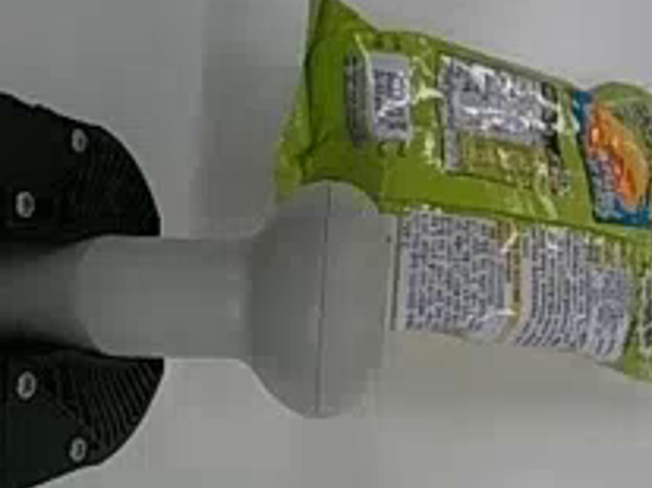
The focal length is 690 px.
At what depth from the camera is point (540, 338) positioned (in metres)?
0.304

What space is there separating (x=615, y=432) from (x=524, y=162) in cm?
16.5

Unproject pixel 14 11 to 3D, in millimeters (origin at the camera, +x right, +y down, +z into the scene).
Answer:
(-129, -97, 301)

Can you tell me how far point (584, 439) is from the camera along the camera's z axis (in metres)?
0.352

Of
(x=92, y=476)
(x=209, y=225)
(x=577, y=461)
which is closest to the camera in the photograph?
(x=92, y=476)

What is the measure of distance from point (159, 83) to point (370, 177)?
0.106 m

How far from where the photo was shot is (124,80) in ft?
1.018

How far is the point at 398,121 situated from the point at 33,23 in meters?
0.159

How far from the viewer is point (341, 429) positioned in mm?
311

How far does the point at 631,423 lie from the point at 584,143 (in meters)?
0.160

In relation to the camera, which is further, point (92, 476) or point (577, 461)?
point (577, 461)

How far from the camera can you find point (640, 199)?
339 millimetres

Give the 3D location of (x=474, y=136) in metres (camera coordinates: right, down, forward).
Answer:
(0.065, -0.047, 0.301)

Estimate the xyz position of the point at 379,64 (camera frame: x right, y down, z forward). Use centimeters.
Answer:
(2.3, -7.5, 29.3)

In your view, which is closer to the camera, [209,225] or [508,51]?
[209,225]

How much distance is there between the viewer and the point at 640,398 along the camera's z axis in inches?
14.52

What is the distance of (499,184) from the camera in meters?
0.298

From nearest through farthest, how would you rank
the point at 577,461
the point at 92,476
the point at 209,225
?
1. the point at 92,476
2. the point at 209,225
3. the point at 577,461

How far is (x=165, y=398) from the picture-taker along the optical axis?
290mm

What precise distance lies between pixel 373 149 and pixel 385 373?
0.353ft

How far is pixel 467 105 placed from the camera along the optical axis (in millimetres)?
304

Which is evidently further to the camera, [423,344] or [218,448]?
[423,344]

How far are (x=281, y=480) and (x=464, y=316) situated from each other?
108 millimetres
